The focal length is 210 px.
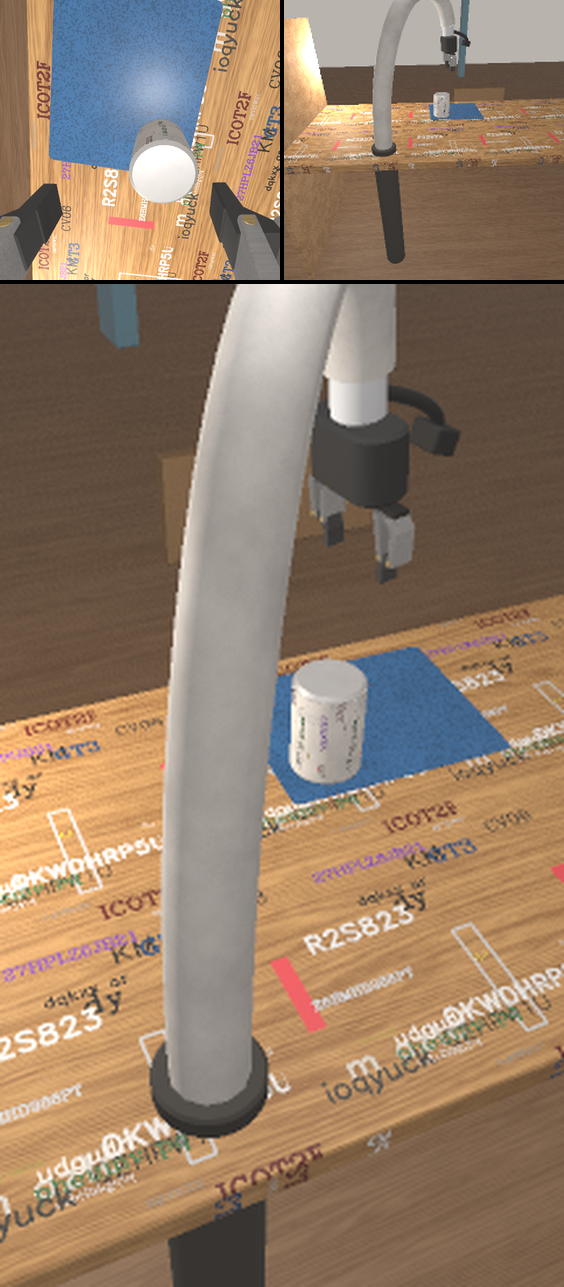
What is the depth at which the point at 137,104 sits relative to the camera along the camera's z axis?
12.33 inches

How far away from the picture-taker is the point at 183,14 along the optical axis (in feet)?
0.90

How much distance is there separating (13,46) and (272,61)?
37.38 inches

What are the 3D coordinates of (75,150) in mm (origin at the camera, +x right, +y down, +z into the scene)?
(-99, 16, 341)

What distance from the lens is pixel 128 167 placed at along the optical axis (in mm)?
345

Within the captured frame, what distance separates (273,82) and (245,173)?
14.5 centimetres

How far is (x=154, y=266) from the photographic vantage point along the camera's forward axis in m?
0.40

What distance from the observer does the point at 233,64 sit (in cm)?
28.9

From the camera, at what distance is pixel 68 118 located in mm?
326

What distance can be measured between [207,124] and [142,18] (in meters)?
0.17

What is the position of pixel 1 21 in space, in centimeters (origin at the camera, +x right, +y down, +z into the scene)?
(-53.6, -45.9, 86.2)

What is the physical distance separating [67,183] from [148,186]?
0.601 feet

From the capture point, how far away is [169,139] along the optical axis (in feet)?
0.73

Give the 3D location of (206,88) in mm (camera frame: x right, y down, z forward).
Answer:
(96, -75, 301)

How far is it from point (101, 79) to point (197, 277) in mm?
397

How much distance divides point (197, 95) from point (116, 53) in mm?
126

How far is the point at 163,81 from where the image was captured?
30.1 cm

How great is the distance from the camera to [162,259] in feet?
1.30
